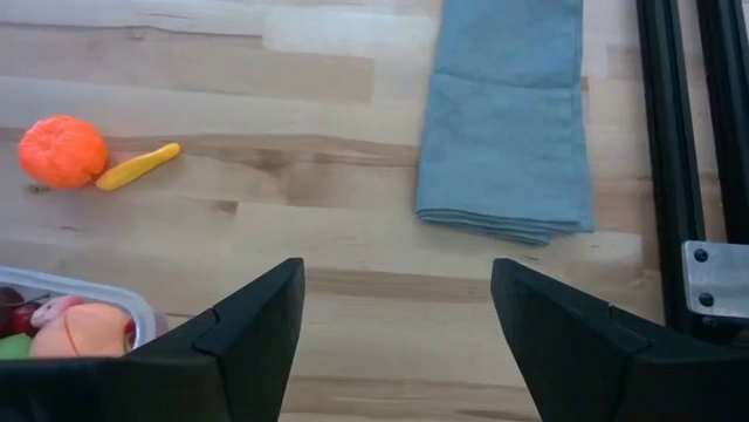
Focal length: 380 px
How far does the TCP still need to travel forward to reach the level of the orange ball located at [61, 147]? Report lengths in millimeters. Around 164 mm to go.
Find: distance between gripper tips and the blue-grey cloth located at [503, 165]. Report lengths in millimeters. Distance is 211 mm.
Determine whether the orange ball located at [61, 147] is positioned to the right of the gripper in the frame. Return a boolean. False
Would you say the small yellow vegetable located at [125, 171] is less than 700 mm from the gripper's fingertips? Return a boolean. True
